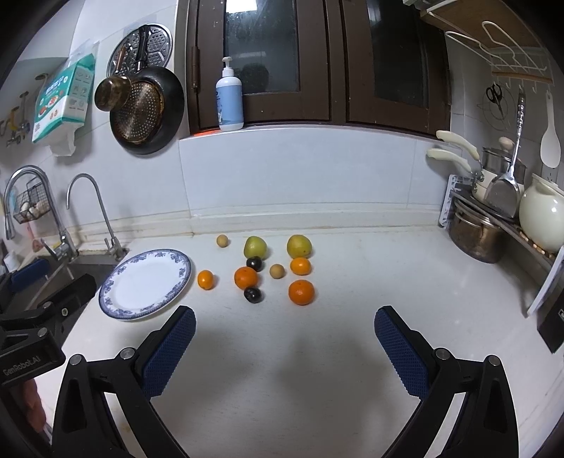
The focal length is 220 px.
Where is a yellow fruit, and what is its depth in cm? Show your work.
Pixel: (298, 247)
Edge pixels: (286, 247), (311, 245)
Apparent size = √((311 - 286)² + (247 - 245)²) = 25 px
Real size ≈ 4.7 cm
Distance from the camera = focal length × real size / apparent size = 220 × 4.7 / 25 = 41.4 cm
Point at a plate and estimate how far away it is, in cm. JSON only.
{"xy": [141, 285], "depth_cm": 35.7}
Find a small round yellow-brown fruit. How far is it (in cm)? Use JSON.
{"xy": [277, 271], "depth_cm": 37.5}
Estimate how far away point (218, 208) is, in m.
0.52
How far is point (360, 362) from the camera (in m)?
0.23
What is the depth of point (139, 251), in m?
0.47
